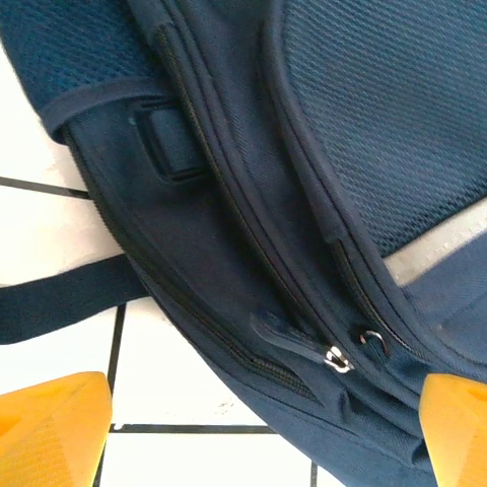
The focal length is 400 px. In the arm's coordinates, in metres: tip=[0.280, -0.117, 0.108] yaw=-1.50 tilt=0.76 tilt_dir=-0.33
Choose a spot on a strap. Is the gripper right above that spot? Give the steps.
Strap: pixel (13, 314)
Going straight down, the gripper lands at: (190, 365)
Error right in the picture ≈ -0.075 m
Error up in the picture ≈ 0.021 m
Picture right, in the arm's axes = (cos(yaw), sin(yaw)) = (cos(-1.50), sin(-1.50)) = (0.071, -0.997)
Picture up, in the arm's axes = (-sin(yaw), cos(yaw)) = (0.997, 0.071)
Move = error right * picture right + error up * picture up = -0.075 * (0.071, -0.997) + 0.021 * (0.997, 0.071) = (0.016, 0.076) m
Target = tip + move = (0.280, -0.117) + (0.016, 0.076) = (0.296, -0.041) m
Distance to move = sqrt(0.016^2 + 0.076^2) = 0.078 m
Lined up (within 0.02 m)? 0.078 >= 0.02, so no
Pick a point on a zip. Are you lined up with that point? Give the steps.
Zip: pixel (279, 374)
Going straight down, the gripper lands at: (190, 365)
Error right in the picture ≈ 0.023 m
Error up in the picture ≈ -0.001 m
Picture right, in the arm's axes = (cos(yaw), sin(yaw)) = (cos(-1.50), sin(-1.50)) = (0.071, -0.997)
Picture up, in the arm's axes = (-sin(yaw), cos(yaw)) = (0.997, 0.071)
Move = error right * picture right + error up * picture up = 0.023 * (0.071, -0.997) + (-0.001) * (0.997, 0.071) = (0.001, -0.023) m
Target = tip + move = (0.280, -0.117) + (0.001, -0.023) = (0.281, -0.140) m
Distance to move = sqrt(0.001^2 + (-0.023)^2) = 0.023 m
Lined up (within 0.02 m)? 0.023 >= 0.02, so no
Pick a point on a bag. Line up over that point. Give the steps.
Bag: pixel (340, 185)
Going straight down, the gripper lands at: (190, 365)
Error right in the picture ≈ 0.023 m
Error up in the picture ≈ 0.056 m
Picture right, in the arm's axes = (cos(yaw), sin(yaw)) = (cos(-1.50), sin(-1.50)) = (0.071, -0.997)
Picture up, in the arm's axes = (-sin(yaw), cos(yaw)) = (0.997, 0.071)
Move = error right * picture right + error up * picture up = 0.023 * (0.071, -0.997) + 0.056 * (0.997, 0.071) = (0.057, -0.019) m
Target = tip + move = (0.280, -0.117) + (0.057, -0.019) = (0.337, -0.136) m
Distance to move = sqrt(0.057^2 + (-0.019)^2) = 0.060 m
Lined up already (within 0.02 m)? 0.060 >= 0.02, so no
